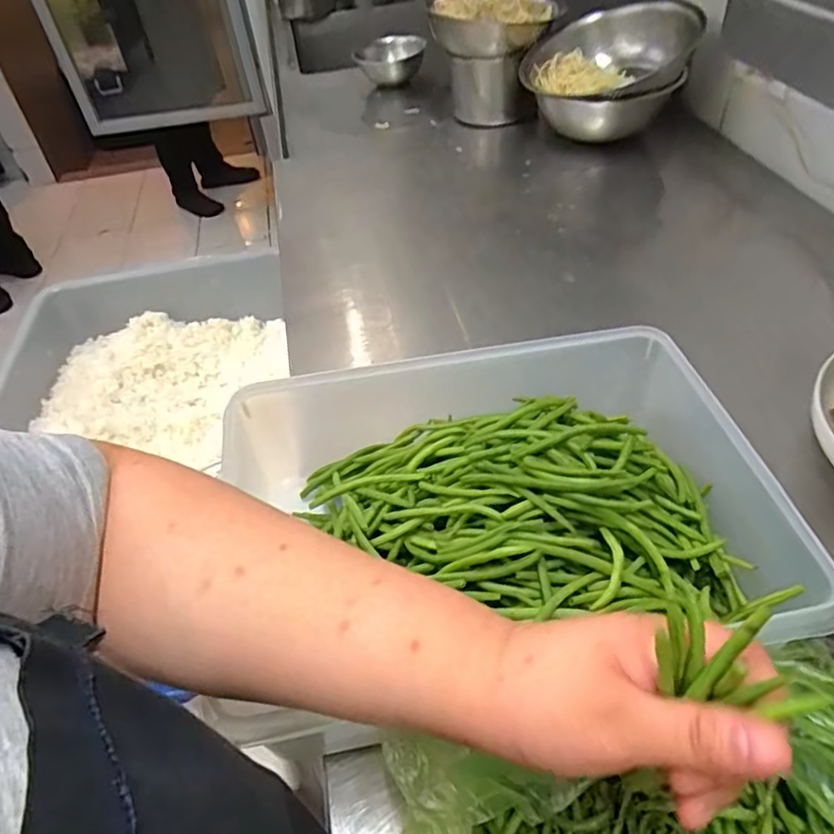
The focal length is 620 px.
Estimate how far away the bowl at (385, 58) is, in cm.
127.6
